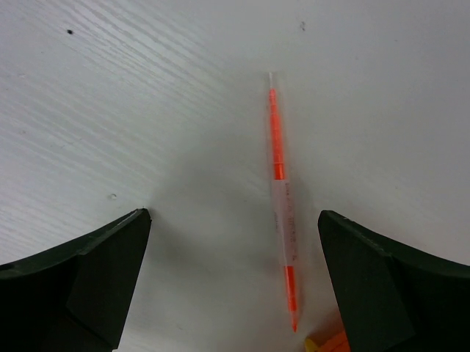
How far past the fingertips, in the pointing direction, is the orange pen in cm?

1.4 centimeters.

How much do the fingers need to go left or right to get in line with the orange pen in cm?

Right by 2.7 centimeters.

